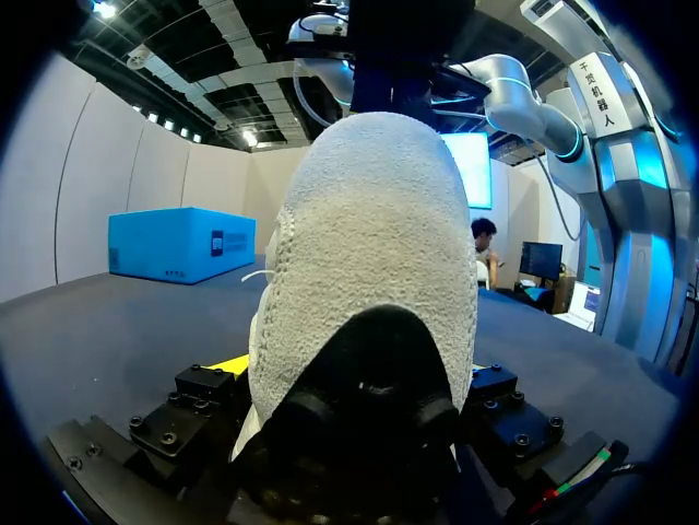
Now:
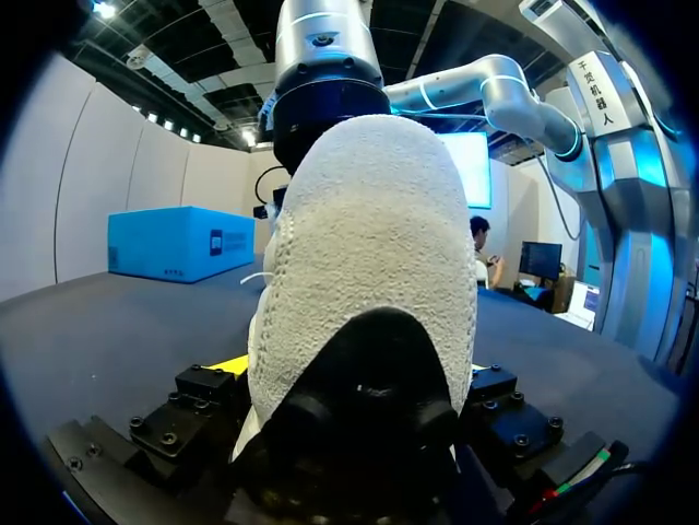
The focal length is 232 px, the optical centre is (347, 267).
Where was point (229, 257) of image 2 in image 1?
[230, 258]
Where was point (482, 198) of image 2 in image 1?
[482, 198]
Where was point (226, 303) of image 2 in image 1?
[227, 304]
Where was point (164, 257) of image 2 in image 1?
[165, 258]
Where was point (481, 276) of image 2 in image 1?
[481, 276]
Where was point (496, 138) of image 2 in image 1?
[496, 138]
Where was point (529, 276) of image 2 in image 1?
[529, 276]
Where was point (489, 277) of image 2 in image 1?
[490, 277]
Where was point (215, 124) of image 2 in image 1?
[216, 124]
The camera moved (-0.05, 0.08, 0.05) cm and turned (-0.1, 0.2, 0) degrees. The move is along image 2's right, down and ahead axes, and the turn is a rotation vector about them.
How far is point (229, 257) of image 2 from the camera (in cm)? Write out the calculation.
In image 1: (230, 258)
Lens distortion: too large to triangulate
Depth by eye: about 51.9 cm
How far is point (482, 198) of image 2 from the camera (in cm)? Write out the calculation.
In image 1: (482, 198)
Lens distortion: too large to triangulate
Depth by eye: about 148.8 cm
